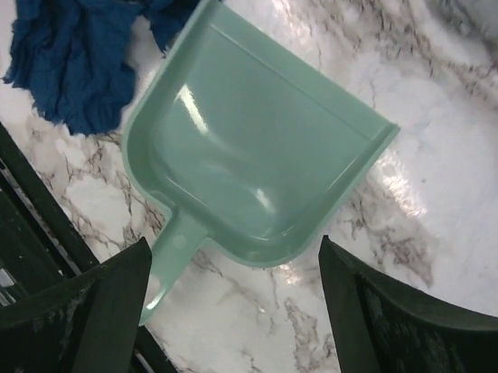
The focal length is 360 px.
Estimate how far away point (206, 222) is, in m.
0.238
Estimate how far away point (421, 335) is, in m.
0.061
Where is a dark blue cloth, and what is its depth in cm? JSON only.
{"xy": [74, 45], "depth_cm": 23.1}
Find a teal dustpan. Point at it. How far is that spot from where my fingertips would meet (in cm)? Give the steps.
Where the fingertips would meet: at (233, 248), depth ≈ 14.9 cm
Teal dustpan: at (254, 154), depth ≈ 23.9 cm
Ahead = object depth − fingertip depth = 23.9 − 14.9 = 9.0 cm
Right of the fingertips ≈ 1.0 cm
Down from the fingertips ≈ -5.1 cm
Total distance = √(ahead² + right² + down²) = √(9.0² + 1.0² + (-5.1)²) = 10.4 cm
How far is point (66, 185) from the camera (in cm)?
26.9
